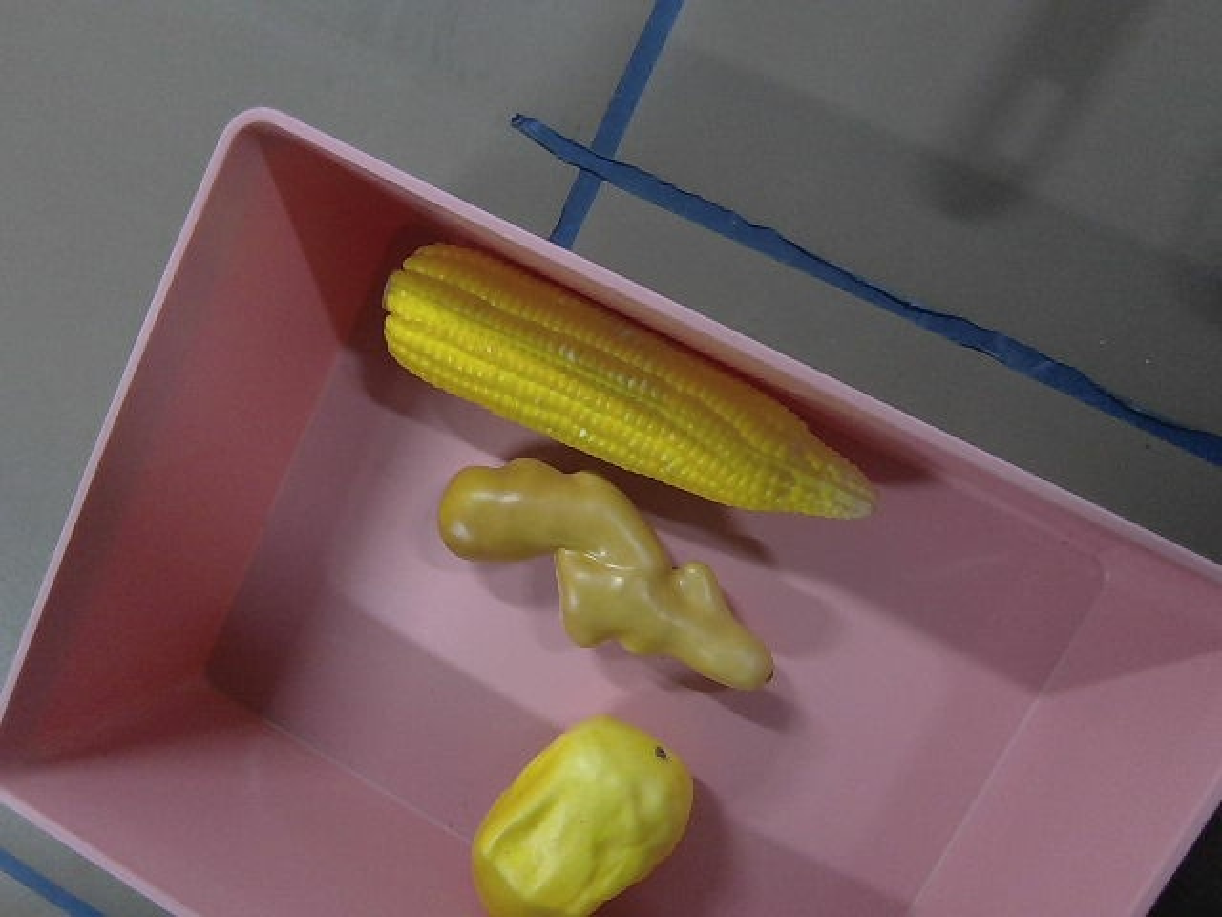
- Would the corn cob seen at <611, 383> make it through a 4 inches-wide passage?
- yes
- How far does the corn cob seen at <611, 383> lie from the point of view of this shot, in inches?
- 11.8 inches
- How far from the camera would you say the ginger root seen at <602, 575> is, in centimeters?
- 32.3 centimeters
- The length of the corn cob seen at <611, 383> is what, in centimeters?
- 18.5 centimeters
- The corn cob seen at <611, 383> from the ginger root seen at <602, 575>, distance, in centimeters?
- 7.2 centimeters
